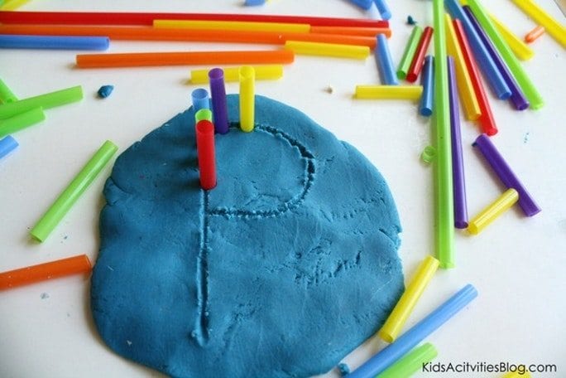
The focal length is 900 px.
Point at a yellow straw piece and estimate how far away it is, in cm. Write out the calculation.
Position in the image: (231, 25)
Opposite edges: (153, 23), (309, 28)
Span in pixels = sqrt((309 - 153)^2 + (28 - 23)^2) = 156 px
True span ≈ 8.2 cm
Distance from the camera = focal length * true span / span in pixels = 900 * 8.2 / 156 = 47.3 cm
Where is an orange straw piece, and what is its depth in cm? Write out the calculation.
Position in the image: (185, 58)
Opposite edges: (76, 60), (293, 56)
Span in pixels = sqrt((293 - 76)^2 + (60 - 56)^2) = 217 px
True span ≈ 11.0 cm
Distance from the camera = focal length * true span / span in pixels = 900 * 11.0 / 217 = 45.6 cm
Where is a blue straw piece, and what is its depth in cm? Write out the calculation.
Position in the image: (428, 87)
Opposite edges: (426, 116), (429, 55)
Span in pixels = sqrt((429 - 426)^2 + (116 - 55)^2) = 61 px
True span ≈ 3.1 cm
Distance from the camera = focal length * true span / span in pixels = 900 * 3.1 / 61 = 45.7 cm
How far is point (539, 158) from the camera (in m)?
0.45
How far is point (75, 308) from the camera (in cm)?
38.0
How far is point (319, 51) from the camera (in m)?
0.47
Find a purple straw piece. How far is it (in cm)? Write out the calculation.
Position in the image: (456, 152)
Opposite edges: (451, 56), (461, 227)
Span in pixels = sqrt((461 - 451)^2 + (227 - 56)^2) = 171 px
True span ≈ 8.1 cm
Distance from the camera = focal length * true span / span in pixels = 900 * 8.1 / 171 = 42.6 cm
